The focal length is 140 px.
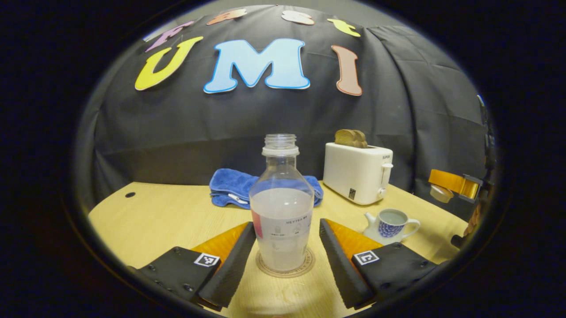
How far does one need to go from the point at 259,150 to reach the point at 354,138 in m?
0.304

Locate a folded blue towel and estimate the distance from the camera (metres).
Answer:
(230,190), 0.372 metres

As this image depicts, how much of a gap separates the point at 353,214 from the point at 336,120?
36.5 centimetres

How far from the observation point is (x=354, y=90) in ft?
1.473

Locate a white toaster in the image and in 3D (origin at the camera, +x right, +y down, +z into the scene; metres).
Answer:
(356, 172), at (0.189, 0.030, 0.333)

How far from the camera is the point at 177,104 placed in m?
0.395

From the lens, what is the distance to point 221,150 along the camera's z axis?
1.507ft

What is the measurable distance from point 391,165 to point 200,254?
42.0 cm

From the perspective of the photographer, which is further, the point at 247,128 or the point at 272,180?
the point at 247,128

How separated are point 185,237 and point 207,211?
0.120 meters

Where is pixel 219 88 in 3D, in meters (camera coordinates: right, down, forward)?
(-0.229, -0.302, 0.404)

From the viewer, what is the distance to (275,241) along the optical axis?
0.374ft

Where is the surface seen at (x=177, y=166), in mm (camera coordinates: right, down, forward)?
(-429, 19, 456)

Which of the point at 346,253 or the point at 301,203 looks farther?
the point at 301,203

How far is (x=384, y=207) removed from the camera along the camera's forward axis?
1.015ft

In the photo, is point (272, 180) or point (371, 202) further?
point (371, 202)

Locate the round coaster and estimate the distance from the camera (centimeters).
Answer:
[305,267], 15.3 centimeters

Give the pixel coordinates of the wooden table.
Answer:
(154, 221)

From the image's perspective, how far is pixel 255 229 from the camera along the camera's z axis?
0.415 feet

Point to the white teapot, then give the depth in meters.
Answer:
(391, 225), 0.149 meters

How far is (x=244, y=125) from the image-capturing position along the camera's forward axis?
0.448 metres

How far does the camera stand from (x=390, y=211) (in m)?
0.194
